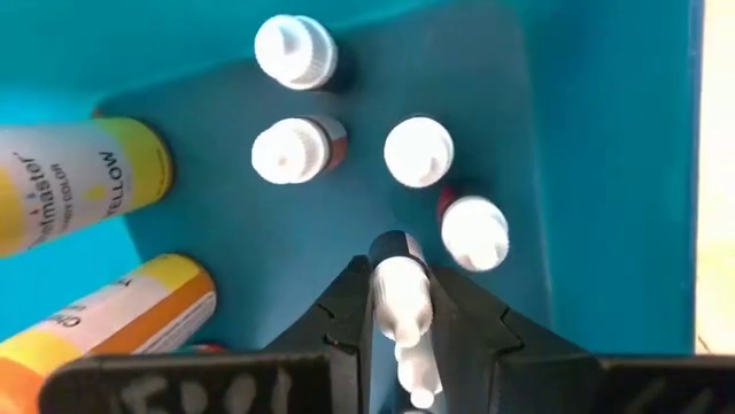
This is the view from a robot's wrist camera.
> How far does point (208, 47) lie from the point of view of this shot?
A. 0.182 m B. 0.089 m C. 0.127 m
C. 0.127 m
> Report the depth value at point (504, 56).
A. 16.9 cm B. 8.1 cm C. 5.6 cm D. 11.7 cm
D. 11.7 cm
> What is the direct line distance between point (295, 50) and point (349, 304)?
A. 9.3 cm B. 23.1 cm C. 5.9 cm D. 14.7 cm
C. 5.9 cm
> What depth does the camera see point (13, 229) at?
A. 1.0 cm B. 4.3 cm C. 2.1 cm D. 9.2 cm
D. 9.2 cm
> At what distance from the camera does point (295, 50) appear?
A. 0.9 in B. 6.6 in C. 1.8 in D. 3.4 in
D. 3.4 in
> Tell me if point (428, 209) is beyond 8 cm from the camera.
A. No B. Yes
B. Yes
